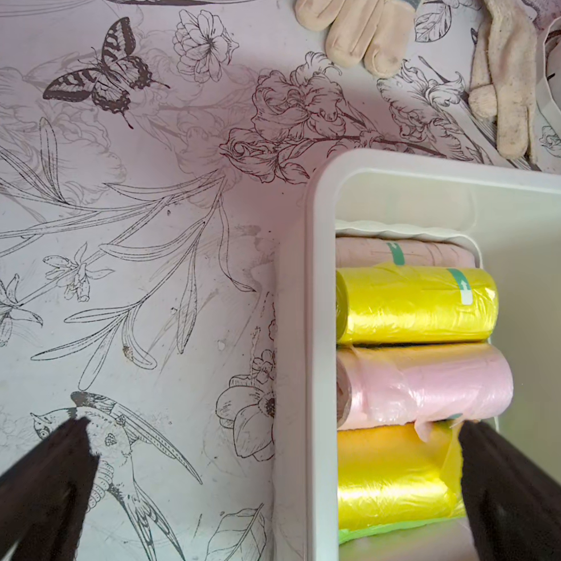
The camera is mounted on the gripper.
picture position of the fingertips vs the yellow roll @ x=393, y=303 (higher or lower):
lower
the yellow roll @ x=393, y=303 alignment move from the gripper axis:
0.074 meters to the right and 0.065 meters down
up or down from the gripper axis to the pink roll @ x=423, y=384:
down
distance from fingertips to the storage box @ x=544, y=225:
0.256 meters
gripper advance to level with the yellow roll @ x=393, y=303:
0.138 meters
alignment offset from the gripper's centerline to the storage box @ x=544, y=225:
0.185 meters to the right and 0.031 meters down
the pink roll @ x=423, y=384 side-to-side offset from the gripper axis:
0.090 meters to the right
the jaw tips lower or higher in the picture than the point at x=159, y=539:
higher
